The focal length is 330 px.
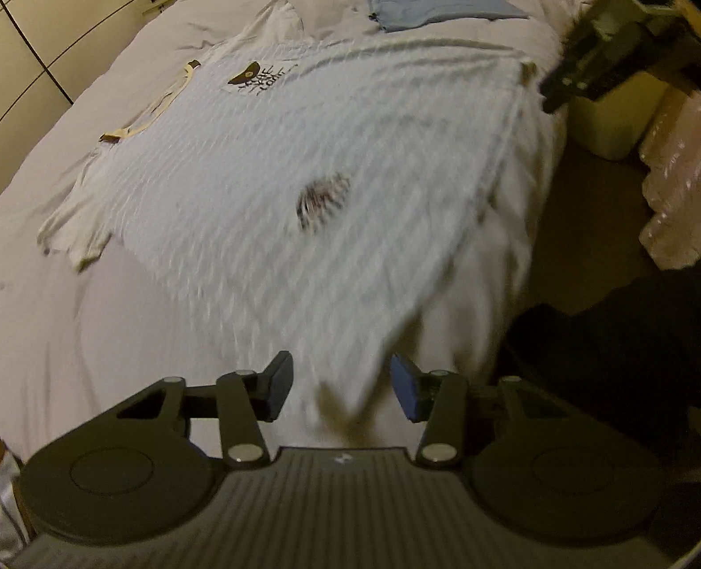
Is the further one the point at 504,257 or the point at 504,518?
the point at 504,257

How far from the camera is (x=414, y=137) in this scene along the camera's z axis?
291 millimetres

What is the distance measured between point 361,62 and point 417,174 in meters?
0.243

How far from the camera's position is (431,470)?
0.057m

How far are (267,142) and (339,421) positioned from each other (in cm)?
28.9

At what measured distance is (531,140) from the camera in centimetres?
29.5

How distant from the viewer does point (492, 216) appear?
10.18 inches

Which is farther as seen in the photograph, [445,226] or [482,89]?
[482,89]

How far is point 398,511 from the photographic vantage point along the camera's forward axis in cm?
4.6

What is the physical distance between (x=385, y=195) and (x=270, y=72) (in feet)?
1.117

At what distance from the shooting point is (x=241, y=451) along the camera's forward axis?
0.198 feet

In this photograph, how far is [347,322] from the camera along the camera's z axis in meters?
0.219

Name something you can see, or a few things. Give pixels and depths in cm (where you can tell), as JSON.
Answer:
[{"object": "cream bin", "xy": [615, 121]}, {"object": "white ribbed T-shirt", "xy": [305, 151], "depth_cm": 30.8}]

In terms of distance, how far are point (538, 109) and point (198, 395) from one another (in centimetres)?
42.5

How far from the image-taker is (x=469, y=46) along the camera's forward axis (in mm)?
361

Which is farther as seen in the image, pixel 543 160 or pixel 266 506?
pixel 543 160

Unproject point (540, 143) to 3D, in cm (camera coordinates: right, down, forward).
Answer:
(21.2, -15.6, 30.5)

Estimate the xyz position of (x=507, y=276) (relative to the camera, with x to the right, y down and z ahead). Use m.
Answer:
(0.129, -0.006, 0.255)
